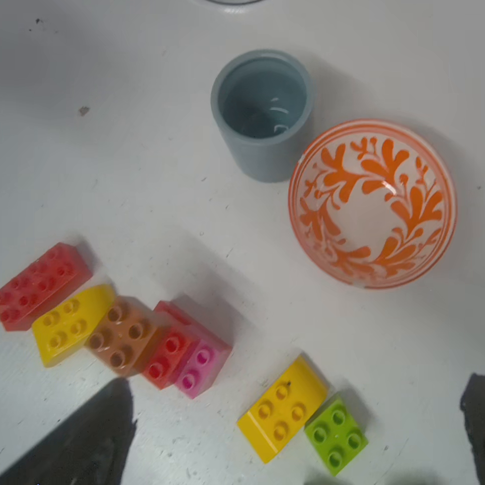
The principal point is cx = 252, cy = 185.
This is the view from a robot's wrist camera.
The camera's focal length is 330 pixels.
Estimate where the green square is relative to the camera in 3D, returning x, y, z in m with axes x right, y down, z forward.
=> (0.038, 0.149, 0.223)
